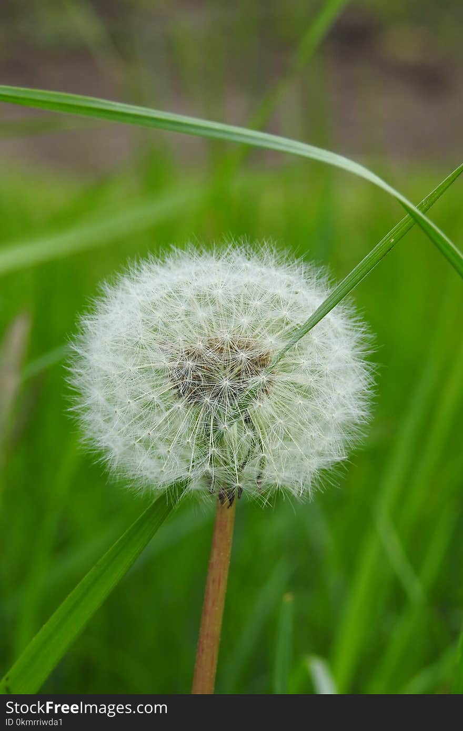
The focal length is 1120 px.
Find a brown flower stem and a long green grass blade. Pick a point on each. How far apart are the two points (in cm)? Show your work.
Brown flower stem: pixel (213, 599), depth ≈ 17.6 cm
Long green grass blade: pixel (369, 262), depth ≈ 16.5 cm
Gap in the image plane ≈ 5.7 cm
Depth gap = 17.6 - 16.5 = 1.1 cm
Distance = √(gap in the image plane² + depth gap²) = √(5.7² + 1.1²) = 5.8 cm
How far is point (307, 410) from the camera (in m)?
0.197
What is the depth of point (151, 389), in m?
0.197
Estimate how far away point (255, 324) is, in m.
0.204
